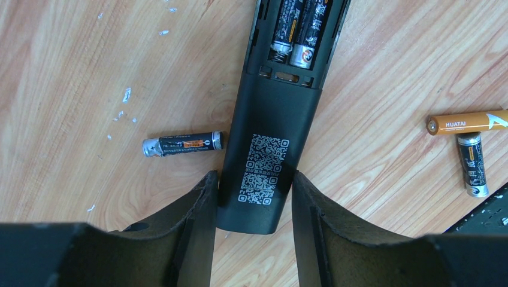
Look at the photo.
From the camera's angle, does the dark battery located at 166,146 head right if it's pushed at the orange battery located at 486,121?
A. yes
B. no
A.
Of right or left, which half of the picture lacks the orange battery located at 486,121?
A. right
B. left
B.
